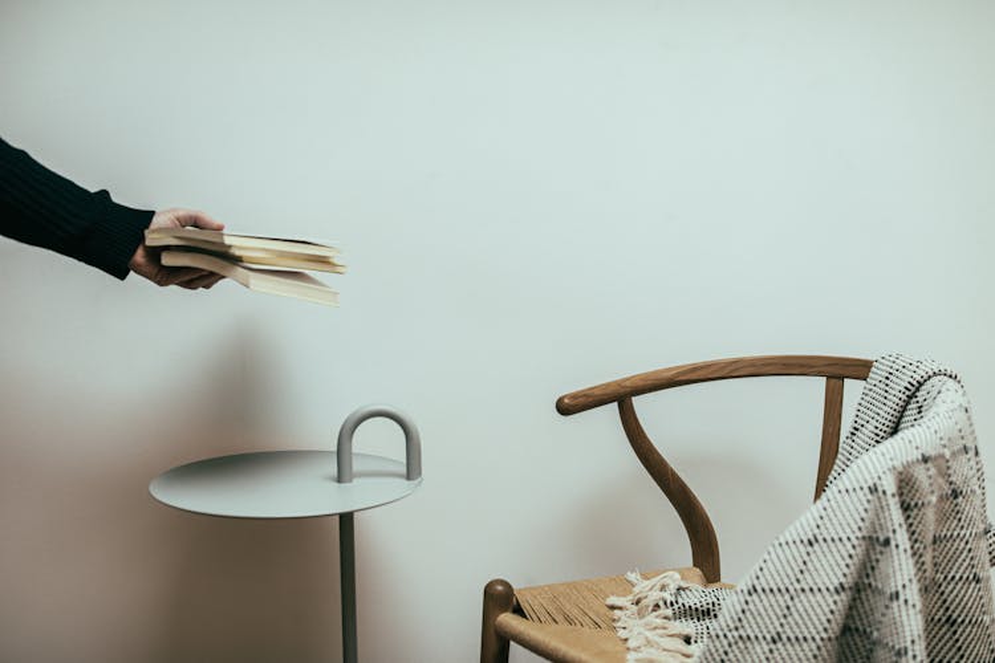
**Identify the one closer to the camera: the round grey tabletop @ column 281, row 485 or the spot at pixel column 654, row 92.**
The round grey tabletop @ column 281, row 485 is nearer.

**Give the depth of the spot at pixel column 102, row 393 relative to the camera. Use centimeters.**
It's about 182.6 centimeters away.

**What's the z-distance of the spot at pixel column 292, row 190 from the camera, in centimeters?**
Estimated at 184.1 centimeters.

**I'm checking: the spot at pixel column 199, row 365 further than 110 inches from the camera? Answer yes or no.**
No.

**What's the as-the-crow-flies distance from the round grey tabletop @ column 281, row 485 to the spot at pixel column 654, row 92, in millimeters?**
About 873 millimeters, straight-line.

